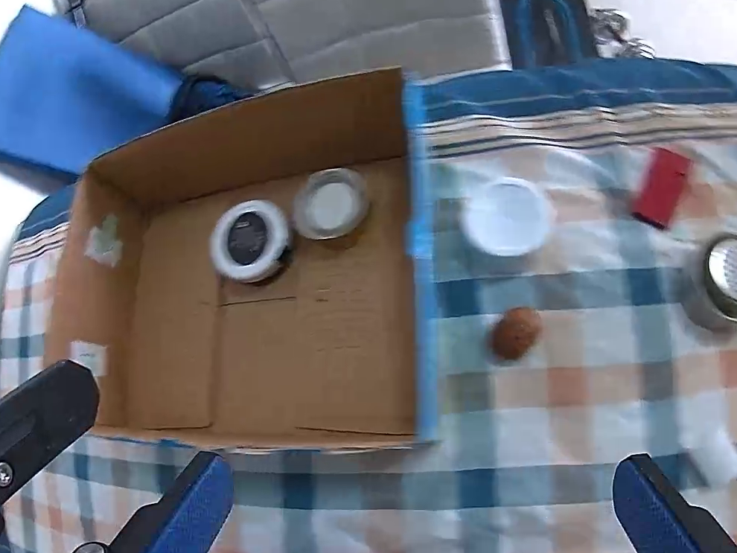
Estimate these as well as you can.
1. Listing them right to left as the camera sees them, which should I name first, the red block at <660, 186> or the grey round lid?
the red block
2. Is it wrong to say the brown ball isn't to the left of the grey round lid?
no
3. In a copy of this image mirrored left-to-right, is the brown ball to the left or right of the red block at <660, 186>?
right
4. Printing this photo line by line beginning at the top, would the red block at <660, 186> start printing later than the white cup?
no
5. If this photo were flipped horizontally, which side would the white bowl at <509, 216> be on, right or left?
left
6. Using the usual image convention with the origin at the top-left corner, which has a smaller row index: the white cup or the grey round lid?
the grey round lid
